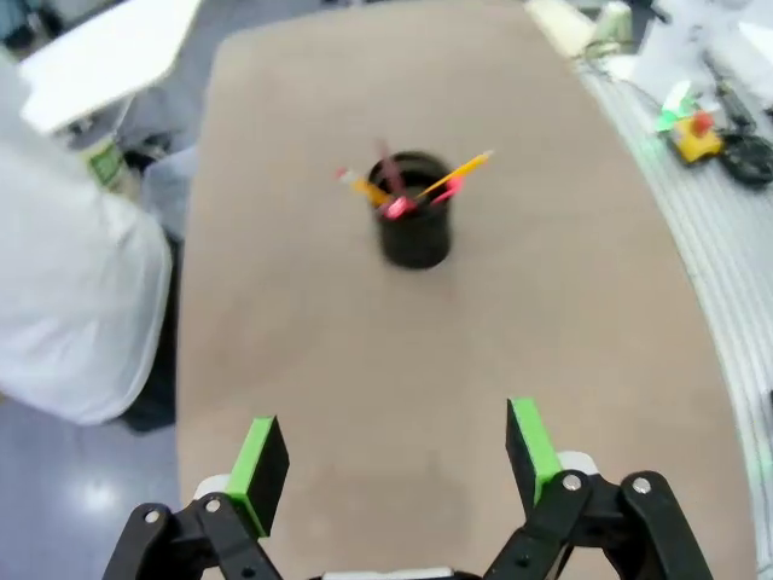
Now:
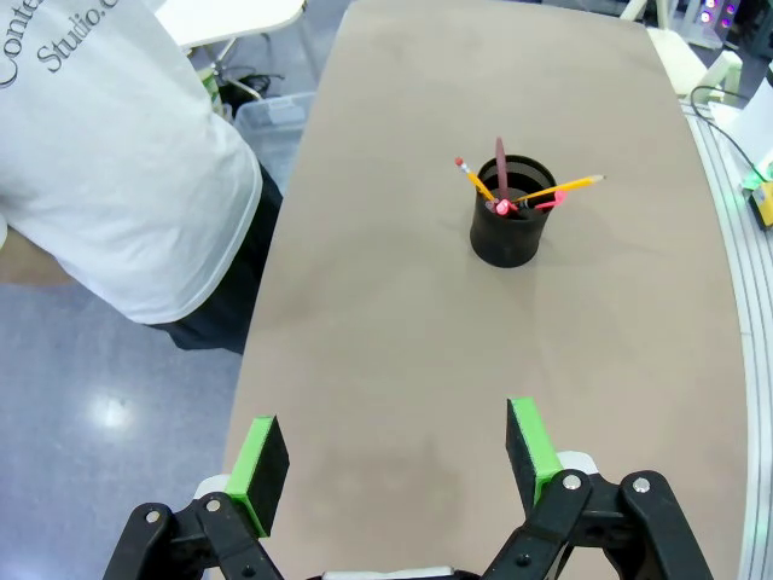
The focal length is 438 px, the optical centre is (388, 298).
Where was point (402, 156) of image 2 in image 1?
[296, 181]
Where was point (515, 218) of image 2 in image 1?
[415, 216]
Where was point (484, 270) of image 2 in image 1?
[404, 276]
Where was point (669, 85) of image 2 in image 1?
[558, 50]
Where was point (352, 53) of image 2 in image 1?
[231, 90]
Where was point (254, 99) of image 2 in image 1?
[157, 159]
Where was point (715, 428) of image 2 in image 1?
[685, 378]
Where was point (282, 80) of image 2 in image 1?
[182, 133]
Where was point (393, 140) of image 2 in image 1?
[284, 168]
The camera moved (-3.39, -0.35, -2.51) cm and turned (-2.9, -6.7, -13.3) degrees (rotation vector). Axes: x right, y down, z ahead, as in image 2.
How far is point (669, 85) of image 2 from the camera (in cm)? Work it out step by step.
Match in image 1: (558, 50)
Lens distortion: too large to triangulate
Estimated depth ≈ 58.5 cm
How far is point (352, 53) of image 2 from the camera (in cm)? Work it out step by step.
Match in image 1: (231, 90)
Lens distortion: too large to triangulate
Estimated depth ≈ 66.8 cm
